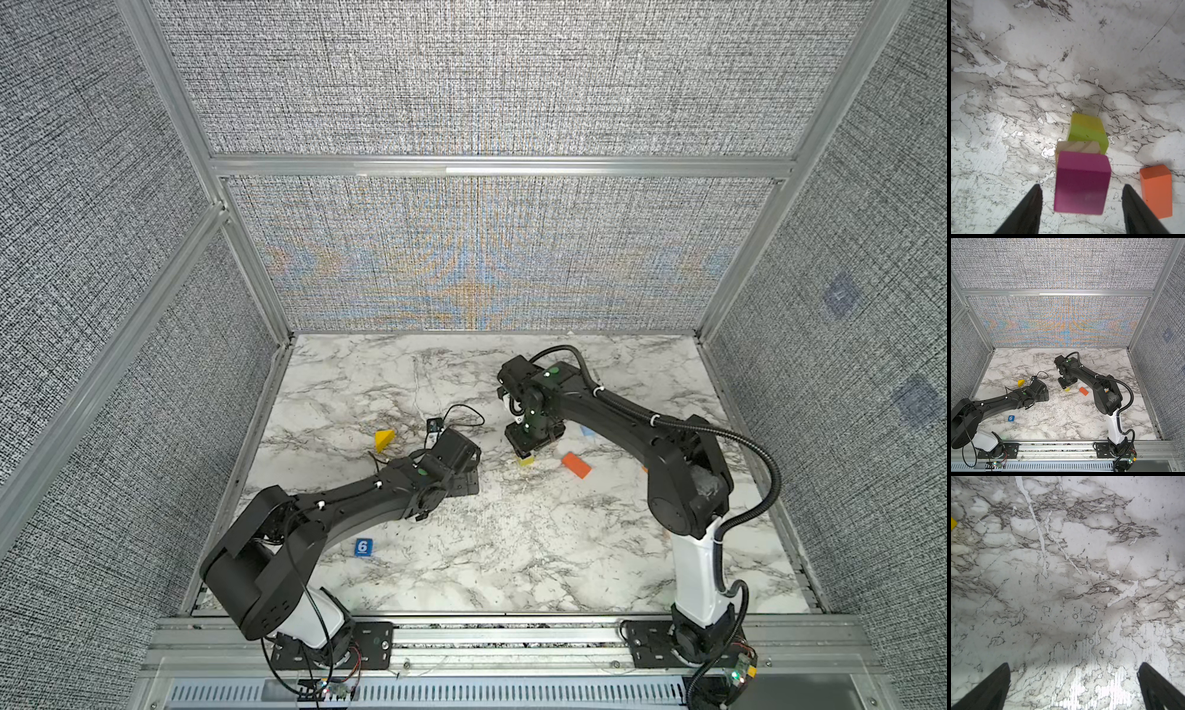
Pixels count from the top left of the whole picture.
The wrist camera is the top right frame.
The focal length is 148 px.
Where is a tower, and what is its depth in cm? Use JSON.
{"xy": [1086, 133], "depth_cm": 11.2}
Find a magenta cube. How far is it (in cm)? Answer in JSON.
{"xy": [1082, 186], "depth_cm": 8.0}
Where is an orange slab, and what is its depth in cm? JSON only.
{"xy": [1156, 190], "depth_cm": 16.2}
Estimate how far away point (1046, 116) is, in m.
0.148
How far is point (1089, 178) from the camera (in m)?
0.079
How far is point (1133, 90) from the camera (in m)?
0.143
